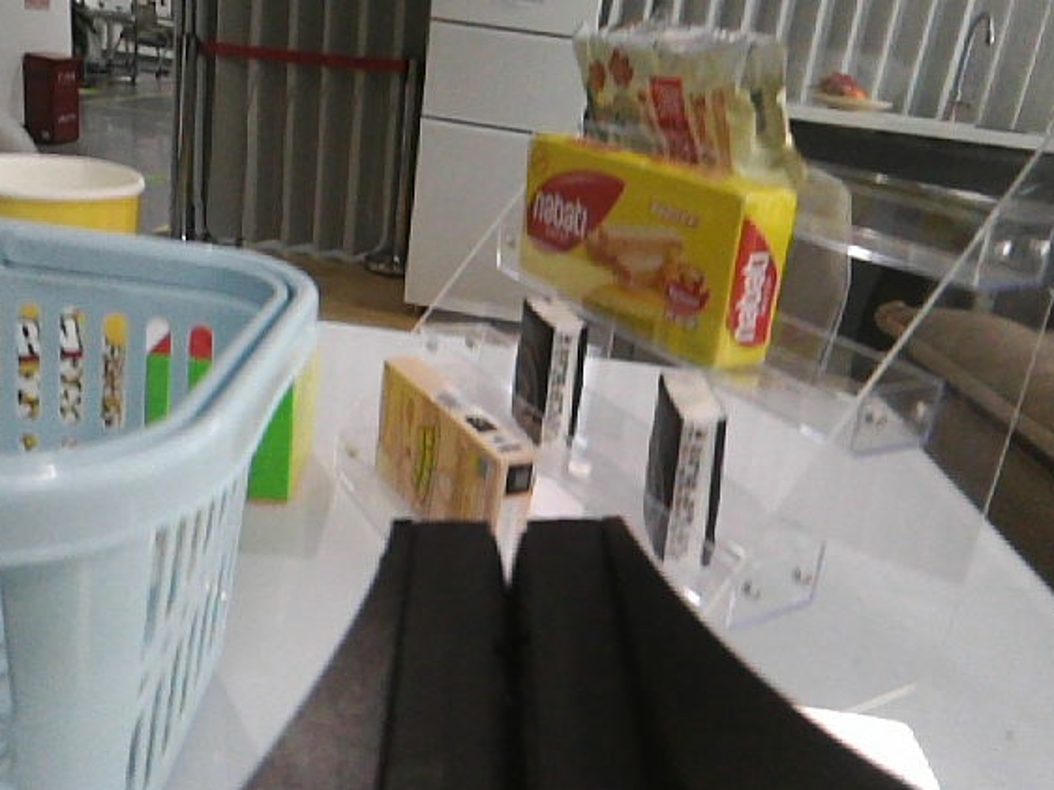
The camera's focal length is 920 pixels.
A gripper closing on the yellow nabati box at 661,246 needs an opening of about 10 centimeters.
